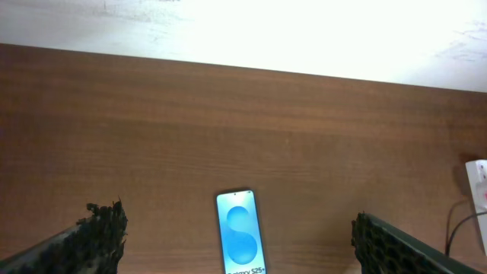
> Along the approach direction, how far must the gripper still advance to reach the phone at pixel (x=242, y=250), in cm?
It's 24.3 centimeters.
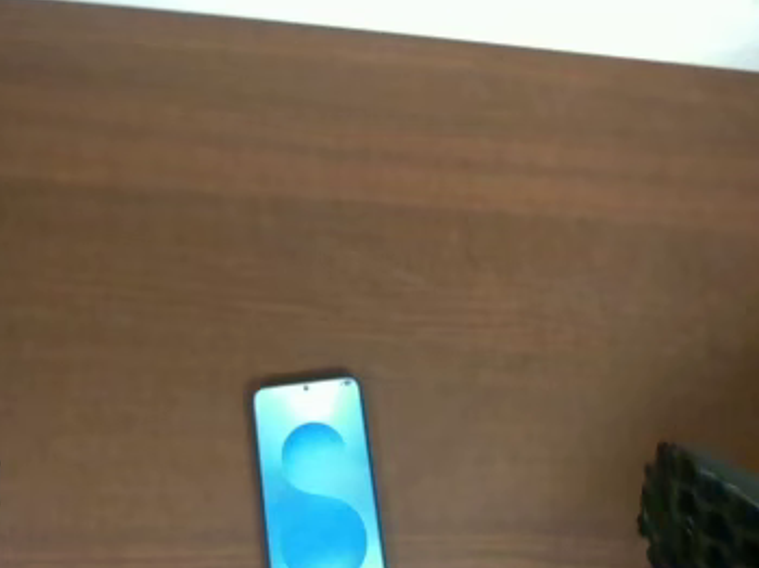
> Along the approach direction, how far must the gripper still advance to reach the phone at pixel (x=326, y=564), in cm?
It's 23.6 centimeters.
